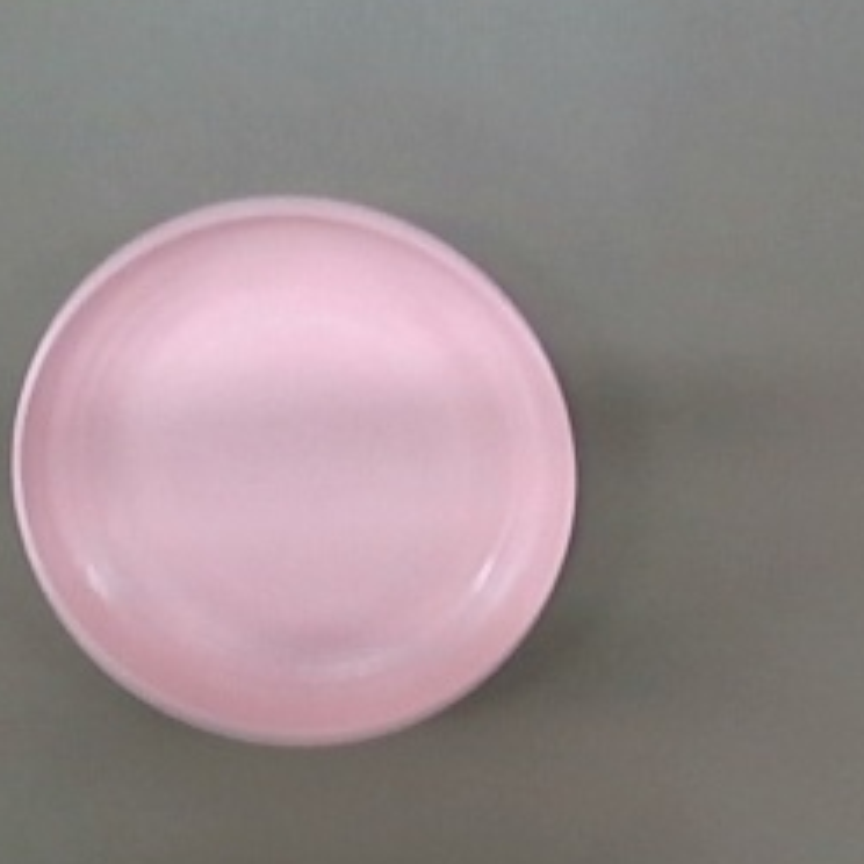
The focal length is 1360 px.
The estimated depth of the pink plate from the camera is forty-nine centimetres.
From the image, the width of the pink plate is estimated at twenty centimetres.
